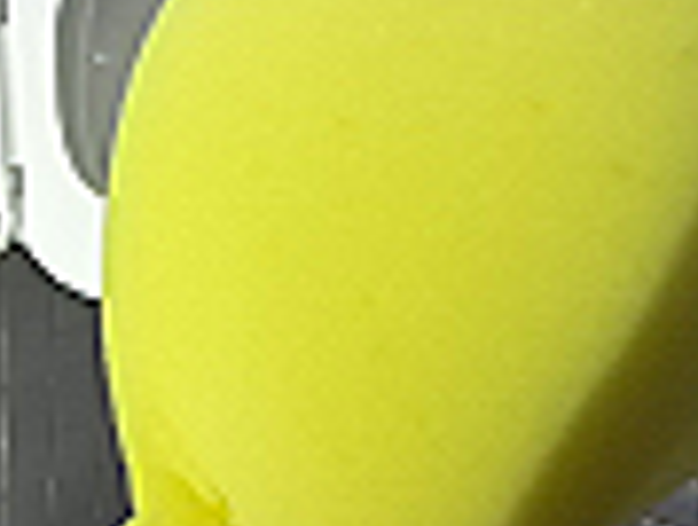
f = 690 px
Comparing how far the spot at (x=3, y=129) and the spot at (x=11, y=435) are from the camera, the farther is the spot at (x=11, y=435).
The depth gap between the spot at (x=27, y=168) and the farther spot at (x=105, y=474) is 474 millimeters.
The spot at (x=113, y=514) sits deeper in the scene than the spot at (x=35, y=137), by 498 millimeters.
